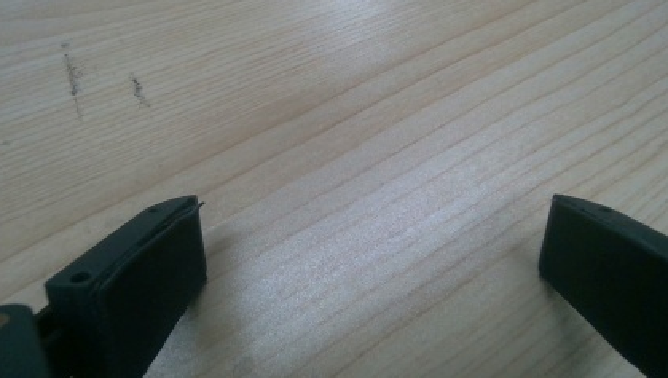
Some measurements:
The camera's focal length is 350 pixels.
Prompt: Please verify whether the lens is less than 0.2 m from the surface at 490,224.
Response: Yes.

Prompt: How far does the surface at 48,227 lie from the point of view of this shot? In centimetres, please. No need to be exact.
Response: About 10 cm.

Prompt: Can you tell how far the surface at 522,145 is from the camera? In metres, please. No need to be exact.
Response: About 0.11 m.

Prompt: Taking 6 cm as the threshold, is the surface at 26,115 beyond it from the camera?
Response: Yes.

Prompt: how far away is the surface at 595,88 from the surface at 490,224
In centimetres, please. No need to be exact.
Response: About 7 cm.

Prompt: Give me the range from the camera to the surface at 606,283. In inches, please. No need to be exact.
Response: About 3 in.

